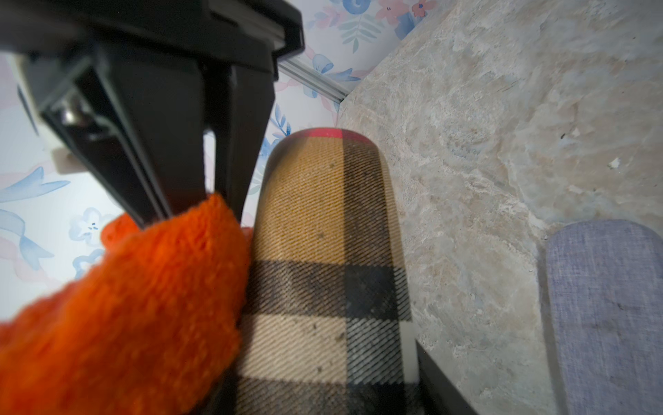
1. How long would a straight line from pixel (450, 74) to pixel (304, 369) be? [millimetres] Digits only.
452
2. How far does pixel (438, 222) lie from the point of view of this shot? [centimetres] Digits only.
33.7
